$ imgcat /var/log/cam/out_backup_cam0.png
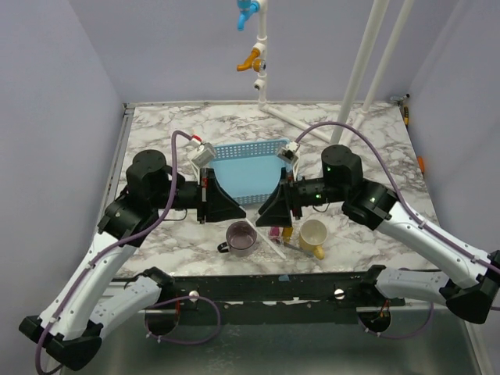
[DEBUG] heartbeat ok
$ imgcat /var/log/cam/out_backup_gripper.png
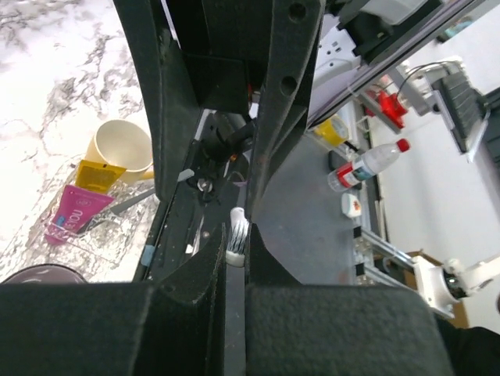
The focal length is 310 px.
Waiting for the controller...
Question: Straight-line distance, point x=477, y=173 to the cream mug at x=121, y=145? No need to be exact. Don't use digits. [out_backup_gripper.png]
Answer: Two thousand five hundred twenty-seven millimetres.

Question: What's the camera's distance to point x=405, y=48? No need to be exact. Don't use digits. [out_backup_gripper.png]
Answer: Six hundred seventy-three millimetres.

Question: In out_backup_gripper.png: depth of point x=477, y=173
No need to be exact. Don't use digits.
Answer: Two thousand one hundred ninety-nine millimetres.

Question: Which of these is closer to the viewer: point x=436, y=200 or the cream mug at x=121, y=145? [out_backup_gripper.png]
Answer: The cream mug at x=121, y=145.

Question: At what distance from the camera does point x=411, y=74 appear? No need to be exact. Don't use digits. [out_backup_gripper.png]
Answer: Seven hundred thirty-five millimetres.

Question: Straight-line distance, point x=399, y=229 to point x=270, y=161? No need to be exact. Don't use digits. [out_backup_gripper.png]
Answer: Two thousand six hundred forty-two millimetres.

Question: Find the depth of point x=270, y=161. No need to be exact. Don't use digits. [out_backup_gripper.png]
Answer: One hundred ninety-eight millimetres.

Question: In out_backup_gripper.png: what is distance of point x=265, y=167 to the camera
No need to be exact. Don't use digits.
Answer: One hundred seventy-three millimetres.

